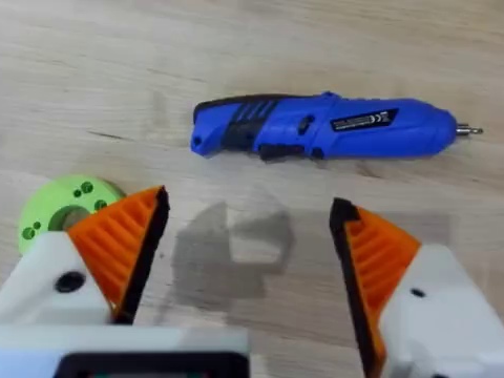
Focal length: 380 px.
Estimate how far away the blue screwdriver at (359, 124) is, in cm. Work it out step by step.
Real size ≈ 19.8 cm
Endpoints: (192, 128), (456, 122)
Size in the image = √((456 − 192)² + (128 − 122)²) = 264 px
Depth = focal length × real size ÷ size in the image = 380 × 19.8 ÷ 264 = 28.5 cm
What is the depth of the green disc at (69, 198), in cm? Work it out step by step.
Real size ≈ 7.6 cm
Endpoints: (19, 227), (103, 179)
Size in the image = √((103 − 19)² + (227 − 179)²) = 97 px
Depth = focal length × real size ÷ size in the image = 380 × 7.6 ÷ 97 = 29.8 cm
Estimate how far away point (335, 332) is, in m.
0.301
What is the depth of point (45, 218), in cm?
30.5
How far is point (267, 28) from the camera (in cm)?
34.7
